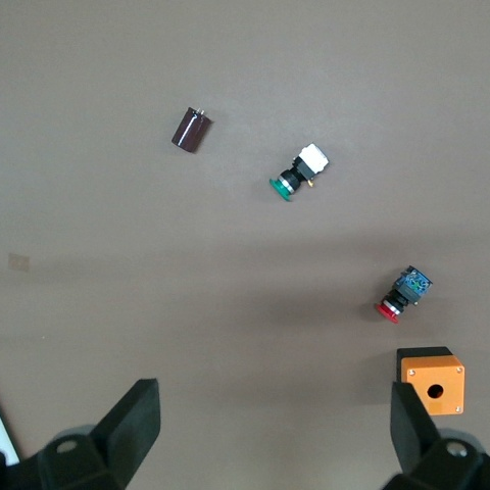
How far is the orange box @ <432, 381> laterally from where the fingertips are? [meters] Right by 0.186 m
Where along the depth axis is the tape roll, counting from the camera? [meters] Not in this picture
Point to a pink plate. Pink plate not visible
